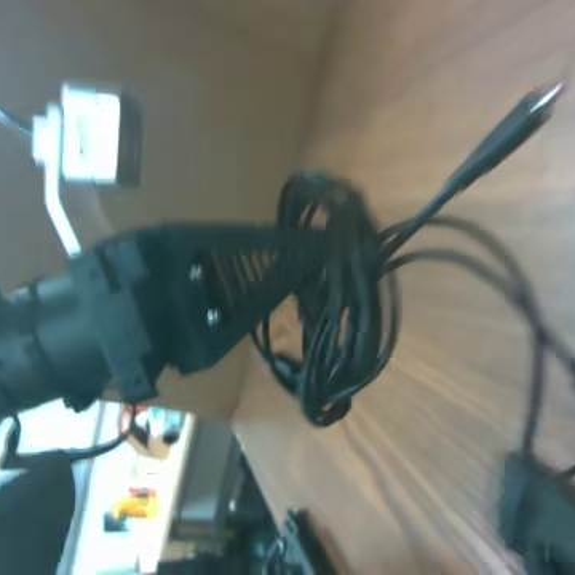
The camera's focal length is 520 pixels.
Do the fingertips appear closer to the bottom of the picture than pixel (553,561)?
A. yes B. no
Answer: B.
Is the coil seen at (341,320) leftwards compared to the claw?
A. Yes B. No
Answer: B.
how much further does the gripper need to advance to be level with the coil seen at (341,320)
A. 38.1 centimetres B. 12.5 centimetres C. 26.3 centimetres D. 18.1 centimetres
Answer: B.
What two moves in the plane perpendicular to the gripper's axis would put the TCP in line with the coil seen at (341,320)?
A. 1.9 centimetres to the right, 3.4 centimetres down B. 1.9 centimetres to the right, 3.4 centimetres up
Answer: A.
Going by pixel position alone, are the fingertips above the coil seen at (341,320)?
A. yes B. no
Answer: B.
